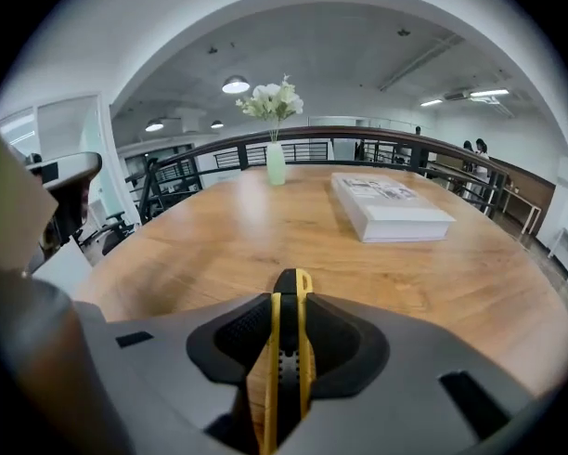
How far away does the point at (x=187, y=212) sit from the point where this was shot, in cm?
34.2 centimetres.

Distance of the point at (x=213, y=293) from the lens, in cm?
14.0 centimetres.

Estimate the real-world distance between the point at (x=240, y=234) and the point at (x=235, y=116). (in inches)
233.9 inches.

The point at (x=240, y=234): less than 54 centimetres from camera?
Yep.

